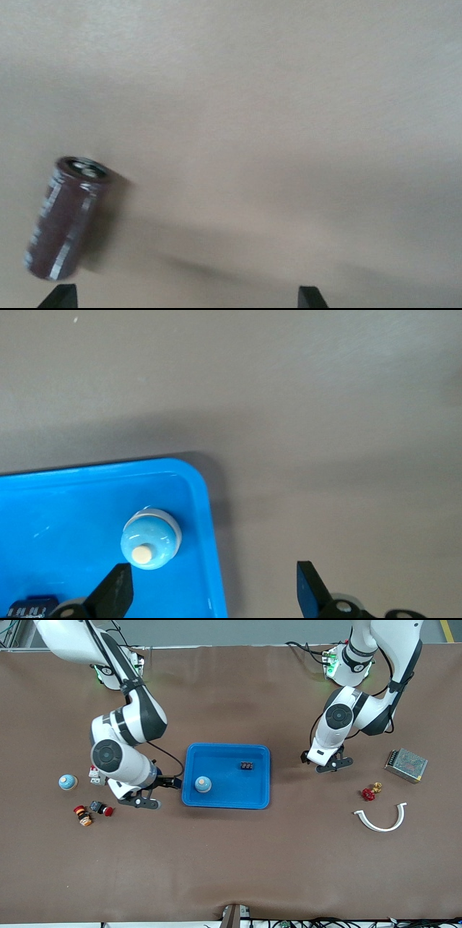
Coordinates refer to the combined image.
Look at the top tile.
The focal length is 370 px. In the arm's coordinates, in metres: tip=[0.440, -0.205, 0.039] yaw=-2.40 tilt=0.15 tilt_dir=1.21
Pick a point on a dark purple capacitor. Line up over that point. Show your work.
Dark purple capacitor: at (68, 216)
Going straight down, the gripper lands at: (203, 263)
Error right in the image: about -0.063 m
Error up in the image: about 0.033 m
Image right, in the arm's axes = (cos(yaw), sin(yaw)) = (cos(-2.40), sin(-2.40)) = (-0.737, -0.675)
Image up, in the arm's axes = (-sin(yaw), cos(yaw)) = (0.675, -0.737)
Move = error right * image right + error up * image up = -0.063 * (-0.737, -0.675) + 0.033 * (0.675, -0.737) = (0.069, 0.018) m
New position = tip + move = (0.440, -0.205) + (0.069, 0.018) = (0.509, -0.187) m
Distance to move = sqrt(0.069^2 + 0.018^2) = 0.071 m
Lined up already (within 0.02 m)? 0.071 >= 0.02, so no
